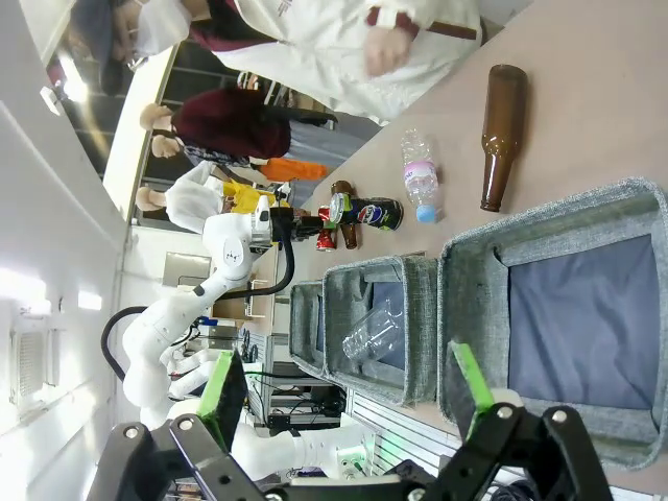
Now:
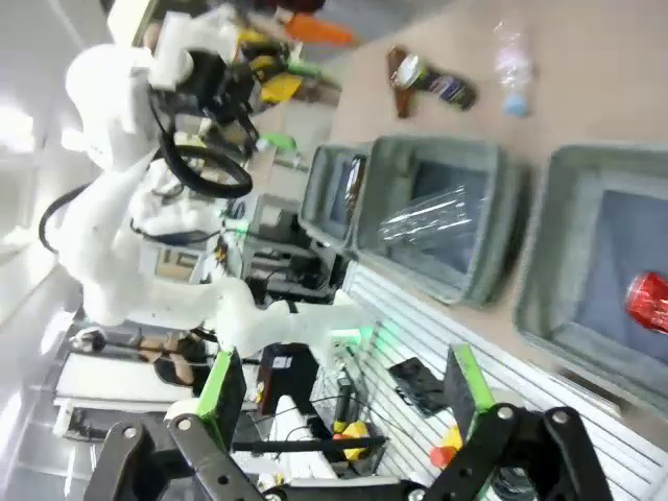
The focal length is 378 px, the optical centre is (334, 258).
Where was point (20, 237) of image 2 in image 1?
[48, 394]
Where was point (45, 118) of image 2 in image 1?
[60, 281]
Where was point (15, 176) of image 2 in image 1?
[35, 336]
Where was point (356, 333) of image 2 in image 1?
[361, 449]
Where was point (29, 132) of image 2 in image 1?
[44, 296]
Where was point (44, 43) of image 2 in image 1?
[46, 209]
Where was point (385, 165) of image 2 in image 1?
[341, 293]
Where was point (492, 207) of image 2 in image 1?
[410, 309]
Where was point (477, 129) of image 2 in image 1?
[407, 243]
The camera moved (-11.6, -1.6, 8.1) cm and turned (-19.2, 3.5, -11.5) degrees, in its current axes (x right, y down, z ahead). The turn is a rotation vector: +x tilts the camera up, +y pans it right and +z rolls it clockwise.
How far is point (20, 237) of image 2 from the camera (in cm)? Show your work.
Match in image 1: (48, 394)
Lens distortion: too large to triangulate
Estimated depth: about 232.4 cm
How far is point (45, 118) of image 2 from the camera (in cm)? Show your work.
Match in image 1: (60, 281)
Lens distortion: too large to triangulate
Estimated depth: about 231.7 cm
